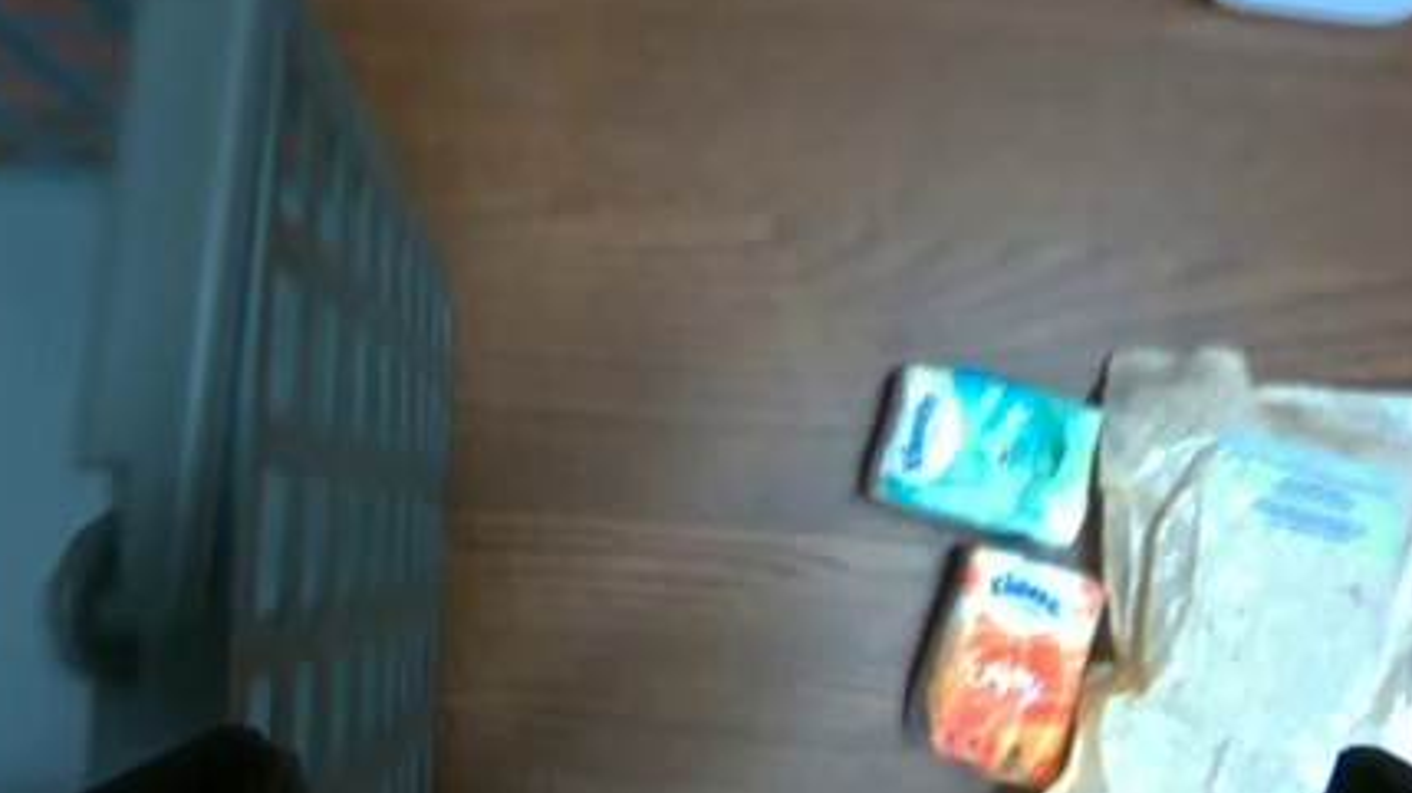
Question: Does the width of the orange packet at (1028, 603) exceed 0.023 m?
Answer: Yep

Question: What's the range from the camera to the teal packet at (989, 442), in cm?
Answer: 38.4 cm

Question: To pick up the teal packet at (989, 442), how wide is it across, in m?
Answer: 0.052 m

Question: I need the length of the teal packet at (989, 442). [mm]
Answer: 74 mm

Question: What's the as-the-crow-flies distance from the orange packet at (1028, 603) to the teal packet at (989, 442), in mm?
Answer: 59 mm

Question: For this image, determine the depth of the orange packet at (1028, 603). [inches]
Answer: 15.0 in

